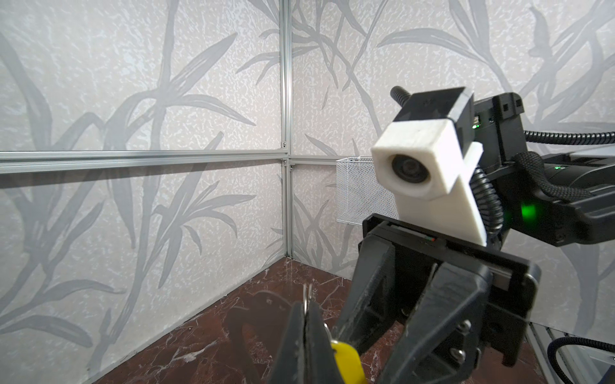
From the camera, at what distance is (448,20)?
0.55 m

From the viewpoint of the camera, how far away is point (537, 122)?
1.589ft

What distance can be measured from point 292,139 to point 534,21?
68.8cm

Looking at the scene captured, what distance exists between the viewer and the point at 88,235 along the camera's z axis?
16.14 inches

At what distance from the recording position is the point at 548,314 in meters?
0.52

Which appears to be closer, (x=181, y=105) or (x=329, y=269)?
(x=181, y=105)

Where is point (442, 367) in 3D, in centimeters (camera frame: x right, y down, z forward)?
(7.7, 9.3, 12.2)

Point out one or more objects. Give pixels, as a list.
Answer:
- yellow key (346, 360)

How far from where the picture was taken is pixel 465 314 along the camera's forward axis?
0.342 ft

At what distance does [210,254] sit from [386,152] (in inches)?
25.62

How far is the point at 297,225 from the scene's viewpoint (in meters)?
0.90

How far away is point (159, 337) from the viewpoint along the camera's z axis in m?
0.51

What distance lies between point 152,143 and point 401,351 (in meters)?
0.58

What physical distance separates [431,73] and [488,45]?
0.397ft

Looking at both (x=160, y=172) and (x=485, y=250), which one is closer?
(x=485, y=250)

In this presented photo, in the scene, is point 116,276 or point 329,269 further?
point 329,269

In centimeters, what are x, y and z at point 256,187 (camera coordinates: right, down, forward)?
(-17.7, -1.4, 76.3)

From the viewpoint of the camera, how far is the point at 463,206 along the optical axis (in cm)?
11.4
